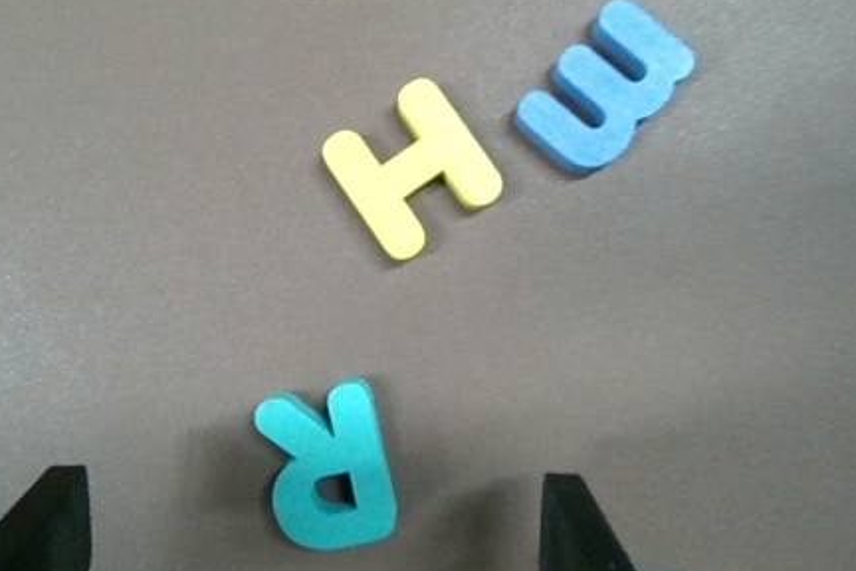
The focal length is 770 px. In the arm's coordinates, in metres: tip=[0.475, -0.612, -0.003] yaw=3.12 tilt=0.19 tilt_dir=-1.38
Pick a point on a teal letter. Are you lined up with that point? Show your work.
Teal letter: pixel (347, 449)
Where the gripper would land: (316, 511)
Offset right in the picture ≈ 0.007 m
Offset up in the picture ≈ 0.013 m
Picture right, in the arm's axes = (cos(yaw), sin(yaw)) = (cos(3.12), sin(3.12)) = (-1.000, 0.022)
Picture up, in the arm's axes = (-sin(yaw), cos(yaw)) = (-0.022, -1.000)
Move = offset right × picture right + offset up × picture up = 0.007 × (-1.000, 0.022) + 0.013 × (-0.022, -1.000) = (-0.007, -0.013) m
New position = tip + move = (0.475, -0.612) + (-0.007, -0.013) = (0.468, -0.625) m
Length of the move = √((-0.007)² + (-0.013)²) = 0.015 m
Lined up (within 0.02 m)? 0.015 < 0.02, so yes
